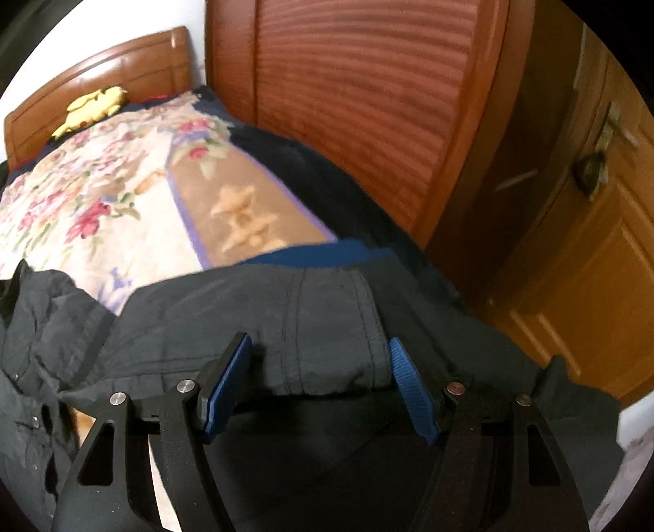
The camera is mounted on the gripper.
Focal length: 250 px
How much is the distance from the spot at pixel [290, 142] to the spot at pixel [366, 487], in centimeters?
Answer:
55.1 centimeters
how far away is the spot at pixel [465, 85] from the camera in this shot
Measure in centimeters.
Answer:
20.3 centimeters
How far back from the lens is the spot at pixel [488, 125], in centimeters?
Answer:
22.2 centimeters
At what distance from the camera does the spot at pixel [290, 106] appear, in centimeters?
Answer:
52.2 centimeters
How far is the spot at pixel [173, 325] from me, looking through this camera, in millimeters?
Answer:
150 millimeters
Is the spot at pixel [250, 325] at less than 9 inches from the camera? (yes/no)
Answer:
yes
